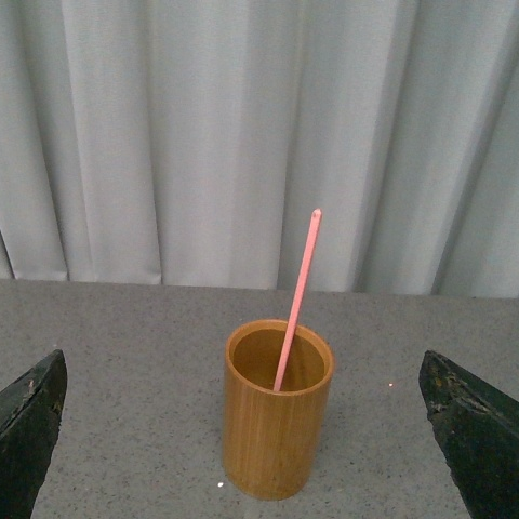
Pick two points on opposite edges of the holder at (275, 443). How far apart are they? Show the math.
True size ≈ 7.4 cm
Edge pixels: (225, 408), (323, 411)
Apparent size = √((323 - 225)² + (411 - 408)²) = 98 px
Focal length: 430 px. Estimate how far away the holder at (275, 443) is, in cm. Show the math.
Distance = focal length × true size / apparent size = 430 × 7.4 / 98 = 32.5 cm
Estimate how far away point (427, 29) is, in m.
0.497
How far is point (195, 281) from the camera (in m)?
0.646
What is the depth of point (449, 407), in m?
0.089
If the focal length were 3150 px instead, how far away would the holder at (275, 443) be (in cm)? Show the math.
Distance = focal length × true size / apparent size = 3150 × 7.4 / 98 = 237.9 cm
